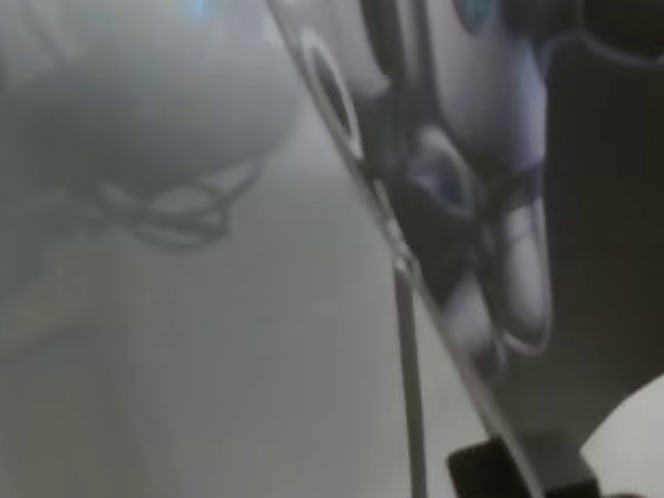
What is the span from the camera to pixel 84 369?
0.834 feet

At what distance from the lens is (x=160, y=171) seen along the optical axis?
28.2cm

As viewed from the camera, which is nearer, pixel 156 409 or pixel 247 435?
pixel 156 409

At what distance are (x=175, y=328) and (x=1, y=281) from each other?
0.065 m

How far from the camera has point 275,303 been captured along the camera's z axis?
33.7 centimetres

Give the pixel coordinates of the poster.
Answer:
[628, 20]

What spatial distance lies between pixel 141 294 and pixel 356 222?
0.125 meters

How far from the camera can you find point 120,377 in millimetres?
267

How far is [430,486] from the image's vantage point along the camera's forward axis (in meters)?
0.448

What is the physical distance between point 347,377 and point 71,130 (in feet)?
0.517

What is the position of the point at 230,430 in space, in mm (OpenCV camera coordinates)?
(-25, 45, 314)

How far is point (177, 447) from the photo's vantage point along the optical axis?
0.289m

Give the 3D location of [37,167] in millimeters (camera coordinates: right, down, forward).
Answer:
(-56, -16, 240)

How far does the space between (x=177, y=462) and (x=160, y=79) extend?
87 mm

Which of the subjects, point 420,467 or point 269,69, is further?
point 420,467

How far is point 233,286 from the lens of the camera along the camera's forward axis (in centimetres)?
31.5

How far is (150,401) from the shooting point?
27.8 centimetres

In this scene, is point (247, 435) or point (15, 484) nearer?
point (15, 484)
